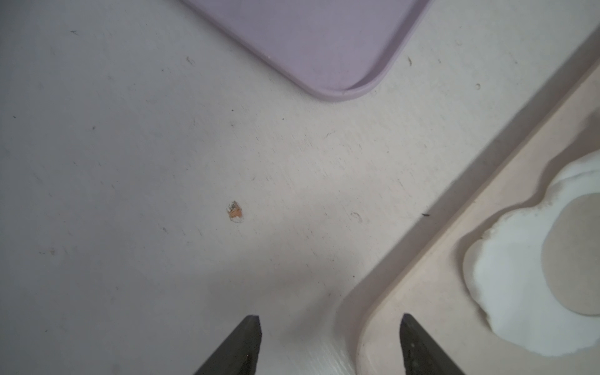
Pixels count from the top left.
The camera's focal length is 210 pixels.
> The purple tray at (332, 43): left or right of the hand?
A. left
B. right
B.
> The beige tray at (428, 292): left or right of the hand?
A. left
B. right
B.
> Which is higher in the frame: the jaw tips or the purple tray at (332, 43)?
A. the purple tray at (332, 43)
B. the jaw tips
A.
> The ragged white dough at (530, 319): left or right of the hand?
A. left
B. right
B.
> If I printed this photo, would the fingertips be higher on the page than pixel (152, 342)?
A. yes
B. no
A.
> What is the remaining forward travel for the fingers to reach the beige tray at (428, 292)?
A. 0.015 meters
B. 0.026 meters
B.
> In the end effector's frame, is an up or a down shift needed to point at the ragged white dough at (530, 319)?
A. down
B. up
A.
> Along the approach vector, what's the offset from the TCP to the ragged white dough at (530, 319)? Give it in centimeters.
1.7 centimeters
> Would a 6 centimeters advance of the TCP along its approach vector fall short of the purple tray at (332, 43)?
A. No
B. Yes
B.
